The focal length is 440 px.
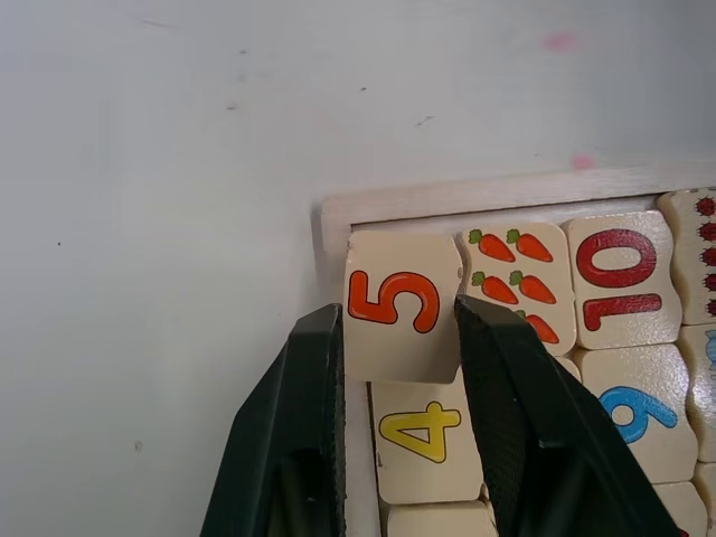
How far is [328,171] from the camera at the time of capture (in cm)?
12.6

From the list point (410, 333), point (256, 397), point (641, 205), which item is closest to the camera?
point (256, 397)

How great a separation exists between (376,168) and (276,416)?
0.265 ft

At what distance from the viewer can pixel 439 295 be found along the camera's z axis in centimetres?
10.0

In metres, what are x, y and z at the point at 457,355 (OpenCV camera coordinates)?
(0.022, 0.019, 0.098)

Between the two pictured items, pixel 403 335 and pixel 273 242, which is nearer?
pixel 403 335

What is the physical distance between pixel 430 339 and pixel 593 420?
0.04m

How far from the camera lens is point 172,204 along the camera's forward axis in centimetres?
12.7

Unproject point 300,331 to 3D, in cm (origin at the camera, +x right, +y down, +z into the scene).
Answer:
(-1.1, 1.1, 8.2)

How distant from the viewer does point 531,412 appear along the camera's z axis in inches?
2.48

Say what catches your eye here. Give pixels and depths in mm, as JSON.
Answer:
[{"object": "puzzle board", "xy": [492, 196], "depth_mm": 122}]

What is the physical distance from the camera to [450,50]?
126mm

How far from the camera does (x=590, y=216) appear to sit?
122 millimetres

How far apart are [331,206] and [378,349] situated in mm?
45

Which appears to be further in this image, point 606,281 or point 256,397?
point 606,281

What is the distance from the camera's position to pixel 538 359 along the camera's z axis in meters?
0.07

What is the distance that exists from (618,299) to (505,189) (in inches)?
1.64

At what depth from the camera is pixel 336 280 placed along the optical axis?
0.402ft
